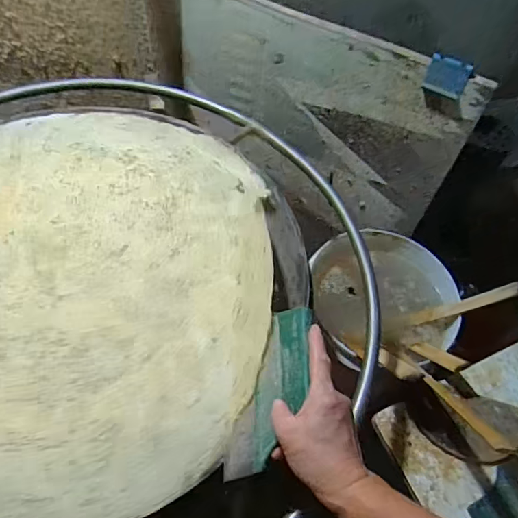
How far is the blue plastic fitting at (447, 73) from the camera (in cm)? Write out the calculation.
Edges: (426, 69), (467, 84)
Real span ~ 7.3 cm
Span in pixels = sqrt((467 - 426)**2 + (84 - 69)**2) = 44 px
Focal length ~ 460 px
Distance = focal length * real span / span in pixels = 460 * 7.3 / 44 = 76.3 cm
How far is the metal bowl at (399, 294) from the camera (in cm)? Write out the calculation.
Edges: (313, 299), (460, 299)
Real span ~ 28.3 cm
Span in pixels = 460 - 313 = 147 px
Distance = focal length * real span / span in pixels = 460 * 28.3 / 147 = 88.6 cm
